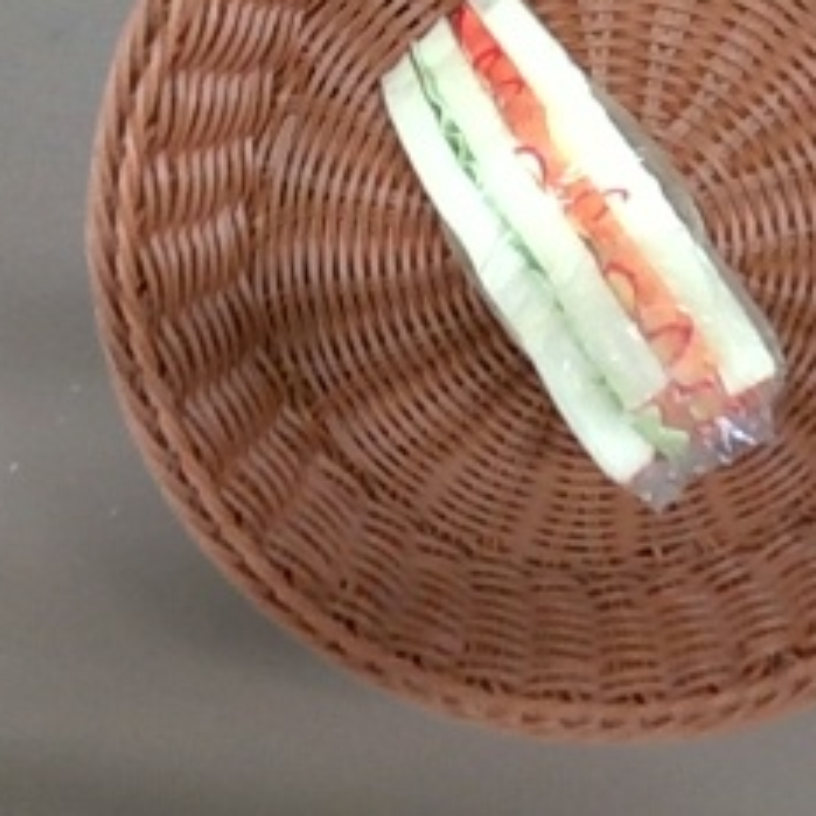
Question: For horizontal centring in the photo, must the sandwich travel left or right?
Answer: left

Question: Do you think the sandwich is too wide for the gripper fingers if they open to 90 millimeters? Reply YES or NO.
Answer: NO

